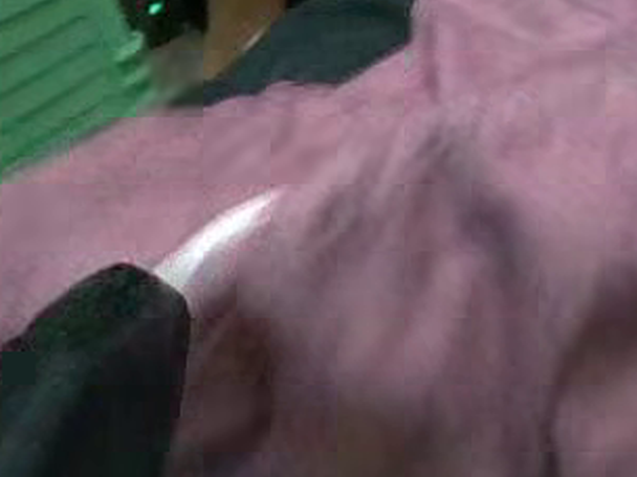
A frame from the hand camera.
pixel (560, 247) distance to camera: 4.4 in
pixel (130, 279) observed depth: 3.8 in
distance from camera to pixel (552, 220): 4.4 in
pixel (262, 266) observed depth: 4.5 in
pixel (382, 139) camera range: 4.6 in
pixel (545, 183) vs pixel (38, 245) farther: pixel (38, 245)
